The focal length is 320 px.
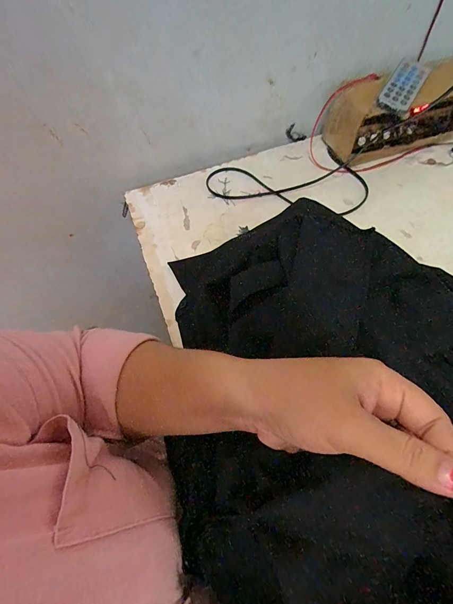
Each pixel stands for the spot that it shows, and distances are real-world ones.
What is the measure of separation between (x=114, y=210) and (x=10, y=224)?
0.136 m

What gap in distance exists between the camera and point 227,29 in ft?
1.140

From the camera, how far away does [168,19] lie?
32.0 cm

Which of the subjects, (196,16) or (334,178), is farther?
(334,178)

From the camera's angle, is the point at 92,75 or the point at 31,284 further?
the point at 31,284

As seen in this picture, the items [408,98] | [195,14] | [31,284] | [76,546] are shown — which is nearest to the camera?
[76,546]

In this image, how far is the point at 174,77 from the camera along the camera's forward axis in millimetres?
368

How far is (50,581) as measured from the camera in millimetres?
157

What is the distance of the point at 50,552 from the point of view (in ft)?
0.526

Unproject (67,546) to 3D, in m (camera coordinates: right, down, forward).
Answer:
(-0.082, 0.126, 0.167)

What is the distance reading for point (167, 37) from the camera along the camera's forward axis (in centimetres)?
33.1

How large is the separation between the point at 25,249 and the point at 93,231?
101 millimetres

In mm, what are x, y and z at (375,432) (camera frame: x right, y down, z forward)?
(71, 63, 155)

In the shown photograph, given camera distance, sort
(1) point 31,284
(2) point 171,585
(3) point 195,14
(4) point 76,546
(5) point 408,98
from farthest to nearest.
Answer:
(1) point 31,284, (5) point 408,98, (3) point 195,14, (2) point 171,585, (4) point 76,546

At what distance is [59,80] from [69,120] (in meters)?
0.041

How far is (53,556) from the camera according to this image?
161 mm

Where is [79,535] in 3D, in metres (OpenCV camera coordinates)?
(-0.079, 0.126, 0.174)

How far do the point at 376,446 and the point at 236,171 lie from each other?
399 millimetres

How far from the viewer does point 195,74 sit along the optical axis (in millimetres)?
372

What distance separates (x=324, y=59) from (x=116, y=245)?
1.299 feet

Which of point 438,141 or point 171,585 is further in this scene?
point 438,141

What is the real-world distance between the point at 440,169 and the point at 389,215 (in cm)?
12.0

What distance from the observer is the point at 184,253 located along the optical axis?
39.8cm
